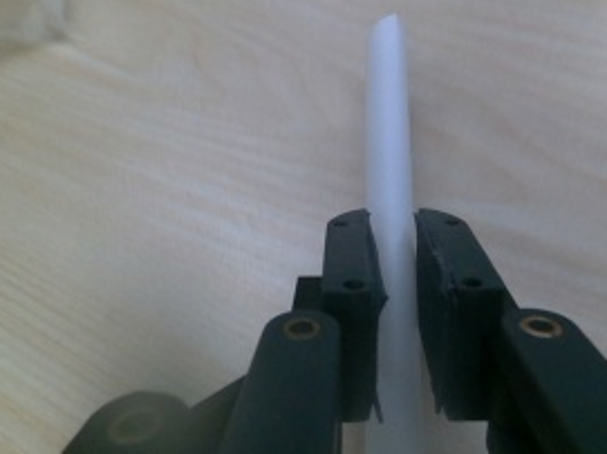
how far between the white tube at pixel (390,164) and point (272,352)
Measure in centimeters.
6.0 centimeters.
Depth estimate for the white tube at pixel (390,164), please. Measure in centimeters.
11.1 centimeters.
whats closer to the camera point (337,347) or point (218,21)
Point (337,347).
